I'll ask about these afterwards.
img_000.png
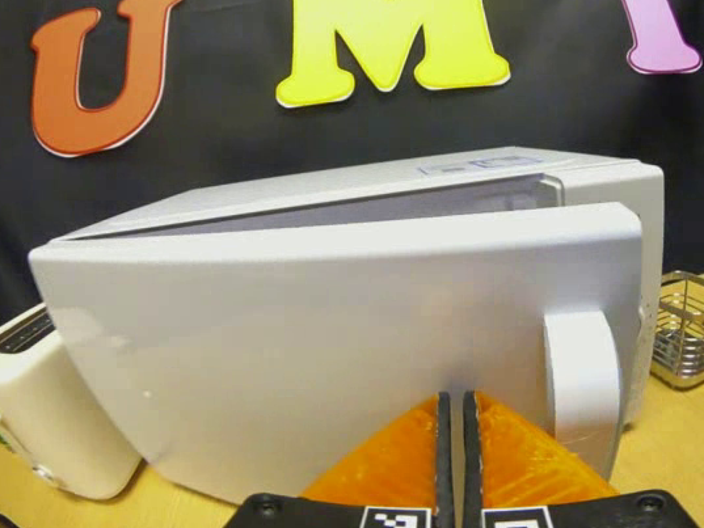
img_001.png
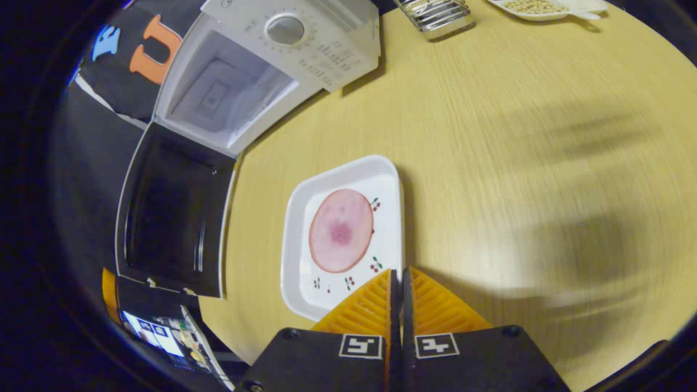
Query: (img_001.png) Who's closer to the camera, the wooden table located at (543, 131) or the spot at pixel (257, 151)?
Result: I'd say the wooden table located at (543, 131).
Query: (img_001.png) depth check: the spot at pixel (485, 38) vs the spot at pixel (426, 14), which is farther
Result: The spot at pixel (426, 14) lies farther out.
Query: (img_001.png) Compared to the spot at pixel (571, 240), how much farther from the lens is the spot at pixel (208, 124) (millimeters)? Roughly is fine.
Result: About 330 millimeters further away.
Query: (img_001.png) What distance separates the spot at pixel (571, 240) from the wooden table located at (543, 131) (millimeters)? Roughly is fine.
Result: Estimated: 84 millimeters.
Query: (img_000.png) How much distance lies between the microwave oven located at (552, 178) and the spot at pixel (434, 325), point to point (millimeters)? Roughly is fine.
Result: It comes to 125 millimeters.
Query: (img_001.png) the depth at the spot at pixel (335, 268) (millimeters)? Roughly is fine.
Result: Roughly 191 millimeters from the viewpoint.
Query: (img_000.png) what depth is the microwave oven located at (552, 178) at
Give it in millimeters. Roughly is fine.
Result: Around 200 millimeters.
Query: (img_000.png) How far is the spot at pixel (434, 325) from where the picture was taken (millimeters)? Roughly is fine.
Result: The depth is 138 millimeters.
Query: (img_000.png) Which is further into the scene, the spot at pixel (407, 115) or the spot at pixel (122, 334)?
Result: the spot at pixel (407, 115)
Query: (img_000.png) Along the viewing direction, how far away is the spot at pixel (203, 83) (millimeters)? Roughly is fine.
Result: Around 534 millimeters.
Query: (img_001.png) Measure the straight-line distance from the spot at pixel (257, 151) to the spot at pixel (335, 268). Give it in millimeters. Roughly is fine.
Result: They're about 335 millimeters apart.
